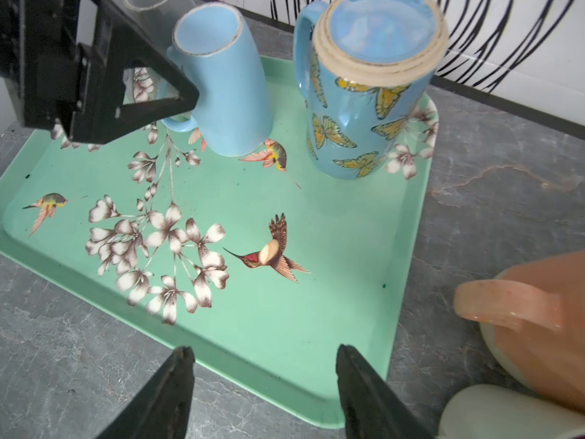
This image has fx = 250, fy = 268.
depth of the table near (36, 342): 0.22 m.
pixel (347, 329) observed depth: 0.21 m.
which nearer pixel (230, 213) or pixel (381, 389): Pixel (381, 389).
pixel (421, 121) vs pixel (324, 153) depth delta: 0.04 m.
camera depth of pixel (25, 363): 0.21 m.
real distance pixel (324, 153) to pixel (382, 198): 0.07 m.
